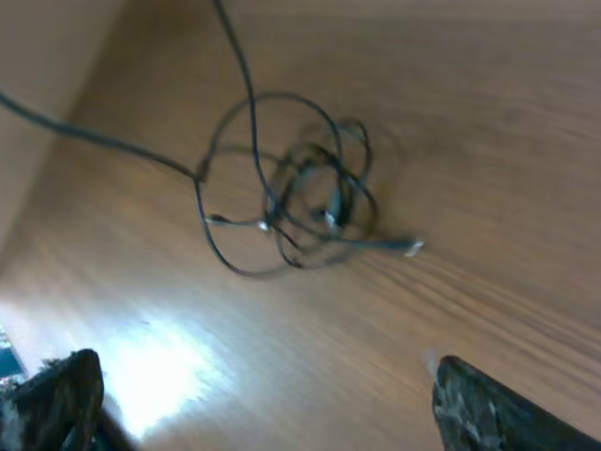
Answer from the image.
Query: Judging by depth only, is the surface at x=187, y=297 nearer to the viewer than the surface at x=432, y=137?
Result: no
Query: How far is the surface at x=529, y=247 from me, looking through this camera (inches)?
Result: 12.8
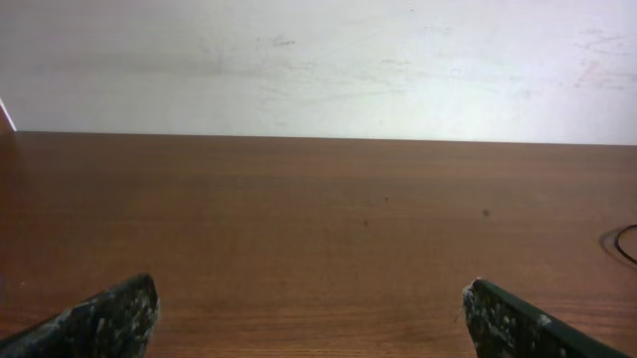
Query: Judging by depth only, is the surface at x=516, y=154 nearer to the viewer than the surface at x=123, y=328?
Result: no
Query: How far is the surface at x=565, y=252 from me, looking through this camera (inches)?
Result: 14.3
